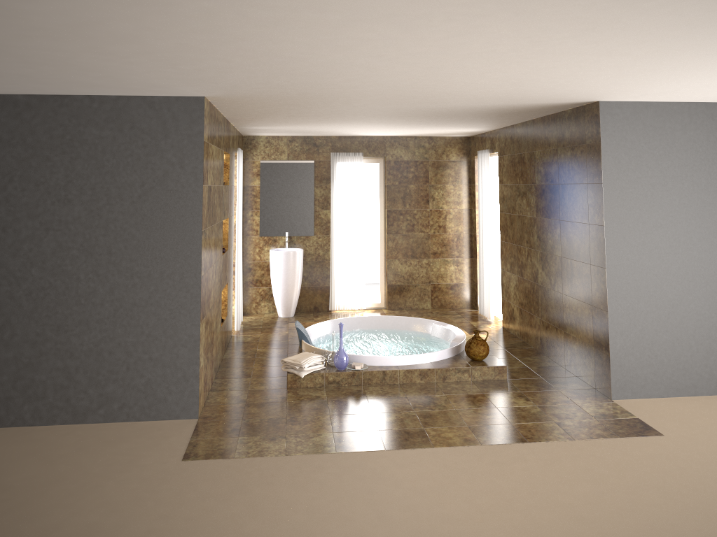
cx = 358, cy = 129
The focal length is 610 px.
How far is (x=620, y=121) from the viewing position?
5.24 meters

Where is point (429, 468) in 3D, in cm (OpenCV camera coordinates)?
(45, 214, 382)

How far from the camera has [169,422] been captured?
4570 mm

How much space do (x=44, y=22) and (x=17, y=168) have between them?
2.48 m

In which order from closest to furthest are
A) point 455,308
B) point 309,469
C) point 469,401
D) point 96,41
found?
point 96,41 < point 309,469 < point 469,401 < point 455,308

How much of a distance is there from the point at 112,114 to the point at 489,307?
17.8ft

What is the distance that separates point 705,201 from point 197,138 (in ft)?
14.3

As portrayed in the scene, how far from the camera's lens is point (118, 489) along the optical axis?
3.56 meters

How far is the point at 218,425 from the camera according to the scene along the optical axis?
177 inches

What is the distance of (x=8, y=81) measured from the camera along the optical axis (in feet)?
13.6

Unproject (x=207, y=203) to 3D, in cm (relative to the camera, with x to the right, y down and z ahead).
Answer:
(-126, 62, 506)

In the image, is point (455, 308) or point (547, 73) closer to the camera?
point (547, 73)

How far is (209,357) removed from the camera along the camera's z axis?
5.21 metres

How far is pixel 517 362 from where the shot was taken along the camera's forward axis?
6070mm

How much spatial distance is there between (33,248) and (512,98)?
3.98m

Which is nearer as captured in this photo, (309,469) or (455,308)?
(309,469)

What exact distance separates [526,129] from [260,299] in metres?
4.36

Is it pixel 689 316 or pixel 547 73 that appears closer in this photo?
pixel 547 73

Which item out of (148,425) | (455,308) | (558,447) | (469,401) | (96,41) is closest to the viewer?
(96,41)

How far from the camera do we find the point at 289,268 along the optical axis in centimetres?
813

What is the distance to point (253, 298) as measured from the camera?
27.8 ft

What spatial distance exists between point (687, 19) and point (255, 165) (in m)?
6.73

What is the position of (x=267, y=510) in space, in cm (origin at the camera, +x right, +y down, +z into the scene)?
(-50, 210, 332)
